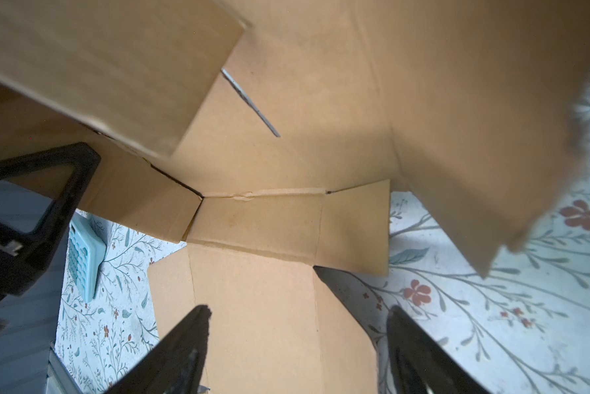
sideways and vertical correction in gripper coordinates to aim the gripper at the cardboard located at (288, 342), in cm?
left 0.9 cm and down 7.0 cm
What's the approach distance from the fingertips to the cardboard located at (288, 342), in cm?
3.3 cm
